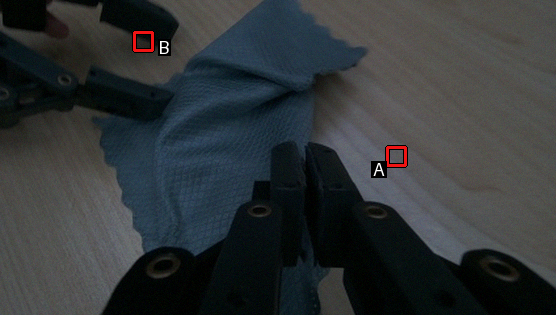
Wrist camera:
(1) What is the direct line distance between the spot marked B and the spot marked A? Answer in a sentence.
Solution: In the real scene, the spot marked B and the spot marked A are separated by 177 millimetres, point to point.
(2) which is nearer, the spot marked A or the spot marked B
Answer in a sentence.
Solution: Between the spot marked A and the spot marked B, the one closer to the camera is the spot marked A.
